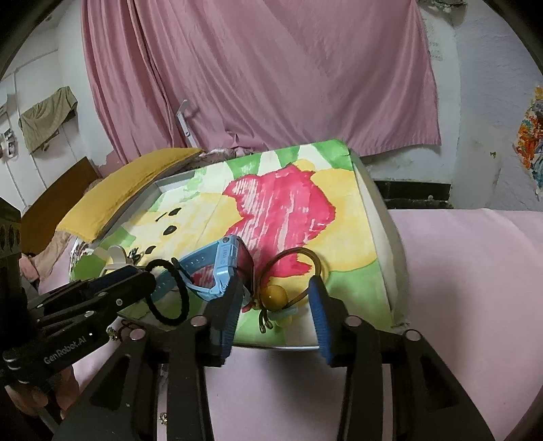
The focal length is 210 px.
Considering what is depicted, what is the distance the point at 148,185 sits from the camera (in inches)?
23.21

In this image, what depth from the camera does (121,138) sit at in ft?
4.48

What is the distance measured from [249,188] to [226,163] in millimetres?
64

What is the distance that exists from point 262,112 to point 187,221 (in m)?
1.06

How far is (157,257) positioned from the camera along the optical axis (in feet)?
0.72

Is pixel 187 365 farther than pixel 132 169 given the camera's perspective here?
No

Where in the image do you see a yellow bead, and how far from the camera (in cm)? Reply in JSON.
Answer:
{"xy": [274, 297], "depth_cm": 12.6}

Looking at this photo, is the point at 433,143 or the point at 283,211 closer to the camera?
the point at 283,211

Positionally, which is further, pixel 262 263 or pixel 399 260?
pixel 262 263

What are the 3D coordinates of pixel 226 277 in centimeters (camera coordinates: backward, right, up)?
(-12.9, -3.0, -3.1)

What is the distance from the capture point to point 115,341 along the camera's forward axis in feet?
0.44

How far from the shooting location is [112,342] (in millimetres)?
134

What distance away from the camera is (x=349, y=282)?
0.14m

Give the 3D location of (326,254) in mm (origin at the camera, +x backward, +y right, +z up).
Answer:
(-171, 45, -21)

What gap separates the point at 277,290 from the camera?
0.13m

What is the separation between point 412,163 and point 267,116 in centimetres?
93.8

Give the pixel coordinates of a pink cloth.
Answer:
(475, 288)

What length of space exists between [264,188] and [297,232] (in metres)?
0.10

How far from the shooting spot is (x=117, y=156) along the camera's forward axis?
62.76 inches
